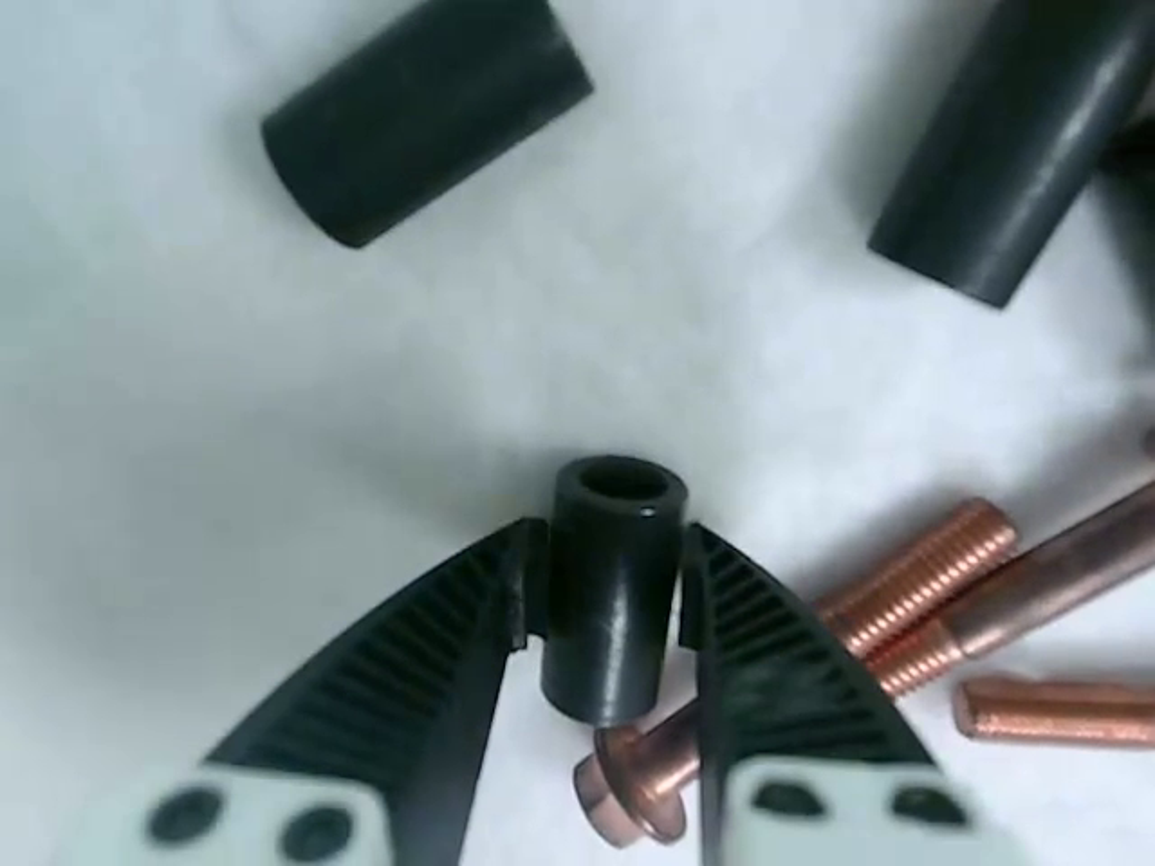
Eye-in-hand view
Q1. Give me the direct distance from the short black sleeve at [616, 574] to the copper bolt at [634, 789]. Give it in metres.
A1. approximately 0.04 m

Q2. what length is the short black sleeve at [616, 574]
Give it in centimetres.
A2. approximately 4 cm

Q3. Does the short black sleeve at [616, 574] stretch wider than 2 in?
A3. no

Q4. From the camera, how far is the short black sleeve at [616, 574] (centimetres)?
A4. approximately 10 cm

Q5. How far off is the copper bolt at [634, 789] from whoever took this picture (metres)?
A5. approximately 0.12 m

